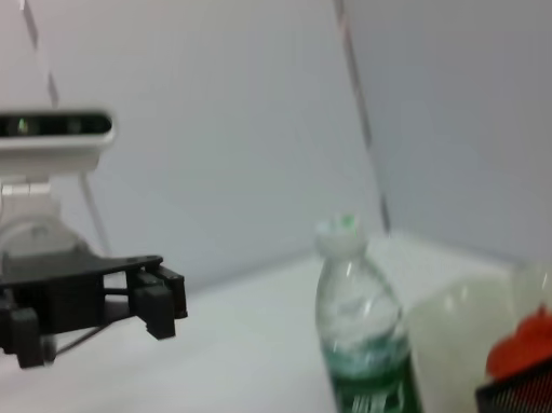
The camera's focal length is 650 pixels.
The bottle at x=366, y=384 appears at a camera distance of 41.5 centimeters.
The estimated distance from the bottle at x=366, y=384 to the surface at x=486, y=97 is 41.9 centimeters.
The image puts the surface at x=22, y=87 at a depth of 81.6 centimeters.
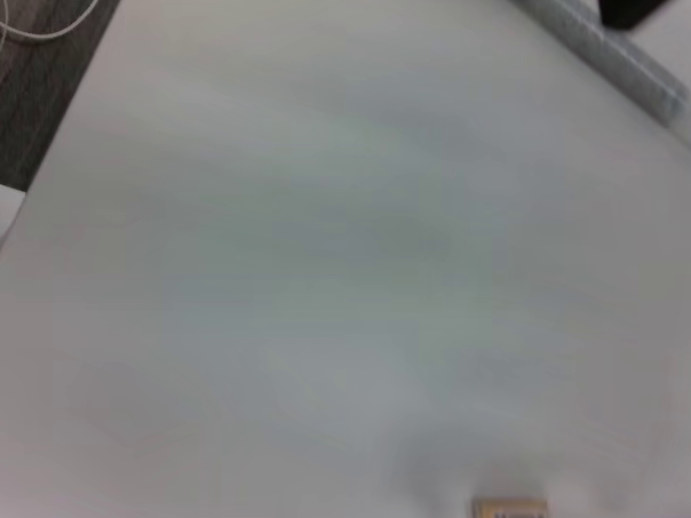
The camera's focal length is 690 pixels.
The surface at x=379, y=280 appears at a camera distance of 24.6 centimeters.
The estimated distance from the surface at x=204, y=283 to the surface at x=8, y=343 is 6.5 centimeters.
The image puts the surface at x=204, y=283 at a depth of 24.1 centimeters.
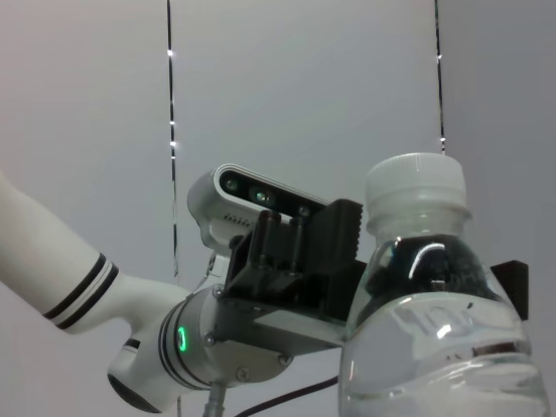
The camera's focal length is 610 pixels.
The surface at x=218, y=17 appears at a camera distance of 86.2 centimeters.
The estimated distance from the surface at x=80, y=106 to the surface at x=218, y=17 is 22.7 centimeters.
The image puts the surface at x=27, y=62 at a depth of 79.6 centimeters.
